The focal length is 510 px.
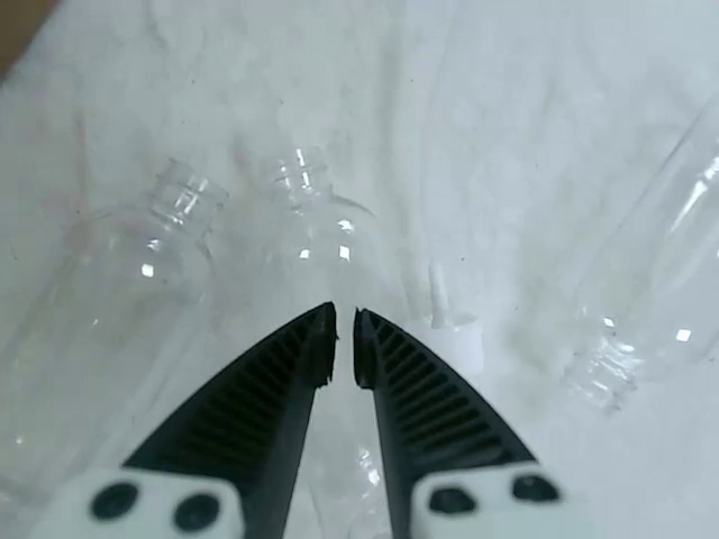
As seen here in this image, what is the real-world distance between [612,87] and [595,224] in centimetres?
4.8

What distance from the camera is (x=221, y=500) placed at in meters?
0.07

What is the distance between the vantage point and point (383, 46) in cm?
16.5

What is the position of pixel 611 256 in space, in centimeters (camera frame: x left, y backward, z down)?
(-8.9, -17.6, -0.2)

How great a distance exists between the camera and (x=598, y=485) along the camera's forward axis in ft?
0.59

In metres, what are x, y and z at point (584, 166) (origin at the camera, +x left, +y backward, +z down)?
(-0.079, -0.174, -0.033)

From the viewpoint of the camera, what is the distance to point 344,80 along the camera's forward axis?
164 millimetres

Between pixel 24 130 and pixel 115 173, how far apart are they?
0.097ft

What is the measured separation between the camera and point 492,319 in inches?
6.80

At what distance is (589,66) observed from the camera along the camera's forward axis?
17.5 cm

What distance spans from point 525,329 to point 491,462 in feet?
0.32

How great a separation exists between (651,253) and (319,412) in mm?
126

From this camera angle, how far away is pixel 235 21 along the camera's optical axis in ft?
0.53

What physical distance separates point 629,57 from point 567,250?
0.231ft

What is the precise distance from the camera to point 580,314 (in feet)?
0.59

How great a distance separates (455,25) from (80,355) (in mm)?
161

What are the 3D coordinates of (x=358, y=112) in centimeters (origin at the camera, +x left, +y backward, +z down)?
(-0.2, -16.5, -4.9)

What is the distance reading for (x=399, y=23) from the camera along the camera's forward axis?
0.542 feet
